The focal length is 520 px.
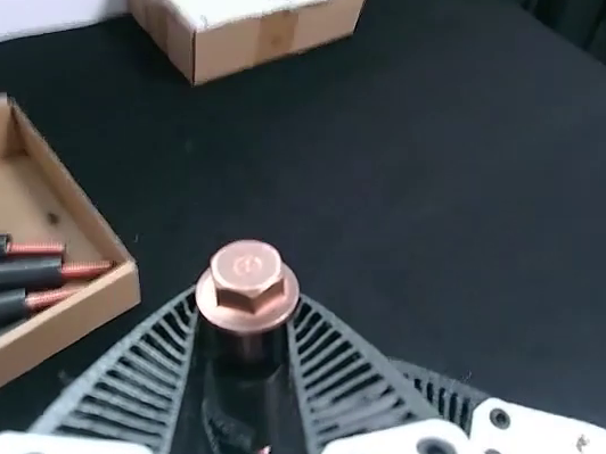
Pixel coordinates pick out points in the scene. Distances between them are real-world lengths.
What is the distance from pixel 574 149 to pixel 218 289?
450 mm

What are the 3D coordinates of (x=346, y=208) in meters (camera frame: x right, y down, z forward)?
(0.031, -0.013, 0.367)

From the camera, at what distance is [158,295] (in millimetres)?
294

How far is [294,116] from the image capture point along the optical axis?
404 millimetres

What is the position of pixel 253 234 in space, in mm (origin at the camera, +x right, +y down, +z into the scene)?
(-32, 5, 334)

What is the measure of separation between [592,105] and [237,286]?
20.67 inches

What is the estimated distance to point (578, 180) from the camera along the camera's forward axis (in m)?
0.446

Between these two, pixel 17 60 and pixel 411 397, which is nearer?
pixel 411 397

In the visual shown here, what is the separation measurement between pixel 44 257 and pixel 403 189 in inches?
9.72

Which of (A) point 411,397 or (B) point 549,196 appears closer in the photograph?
(A) point 411,397

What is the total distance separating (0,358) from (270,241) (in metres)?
0.162

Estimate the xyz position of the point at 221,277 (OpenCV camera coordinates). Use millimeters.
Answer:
(-17, 11, 111)

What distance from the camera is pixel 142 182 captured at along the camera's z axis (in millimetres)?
332

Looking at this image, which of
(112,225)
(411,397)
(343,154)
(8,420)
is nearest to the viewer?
(411,397)

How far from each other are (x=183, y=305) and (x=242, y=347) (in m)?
0.017

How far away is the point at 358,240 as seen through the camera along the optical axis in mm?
354

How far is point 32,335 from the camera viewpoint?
0.234m

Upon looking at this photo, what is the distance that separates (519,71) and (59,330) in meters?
0.480

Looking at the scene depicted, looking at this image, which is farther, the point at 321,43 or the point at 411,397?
the point at 321,43

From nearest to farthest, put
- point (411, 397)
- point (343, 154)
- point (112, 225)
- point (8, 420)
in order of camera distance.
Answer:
point (411, 397) < point (8, 420) < point (112, 225) < point (343, 154)

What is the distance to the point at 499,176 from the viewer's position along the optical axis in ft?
1.391

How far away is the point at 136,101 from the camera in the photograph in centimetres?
36.7

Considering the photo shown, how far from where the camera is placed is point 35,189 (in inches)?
12.08
